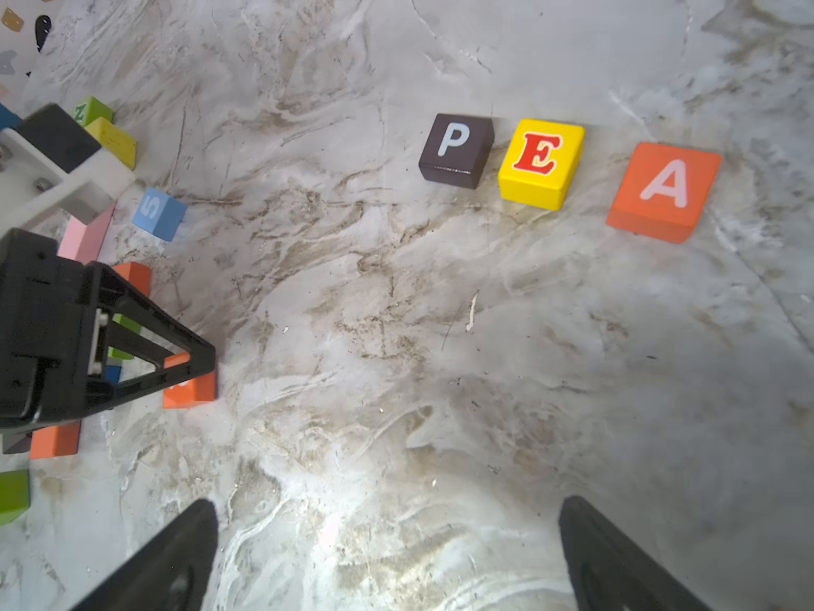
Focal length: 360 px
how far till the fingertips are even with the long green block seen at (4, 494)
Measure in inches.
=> 4.5
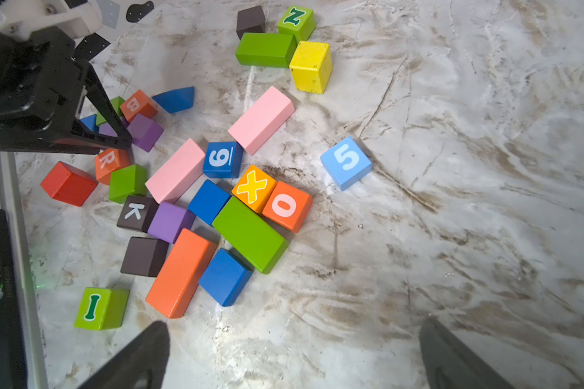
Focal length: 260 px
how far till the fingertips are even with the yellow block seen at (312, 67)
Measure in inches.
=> 7.1
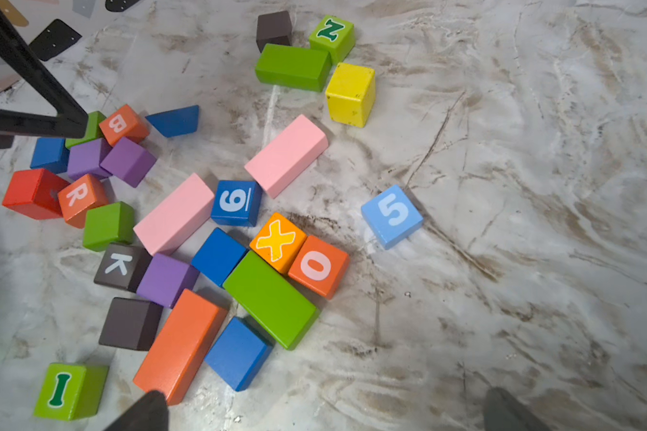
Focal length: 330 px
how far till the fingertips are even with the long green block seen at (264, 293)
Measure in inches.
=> 4.0
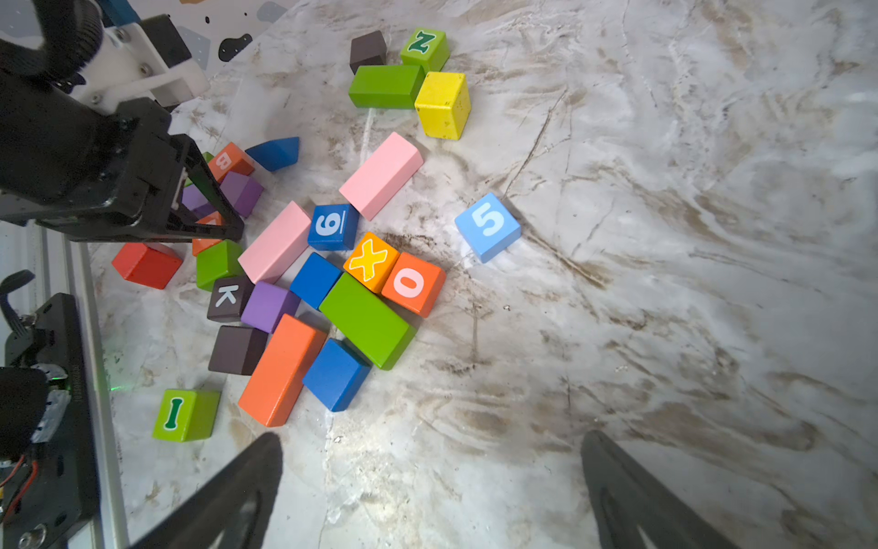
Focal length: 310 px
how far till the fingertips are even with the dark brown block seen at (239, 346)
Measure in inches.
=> 4.0
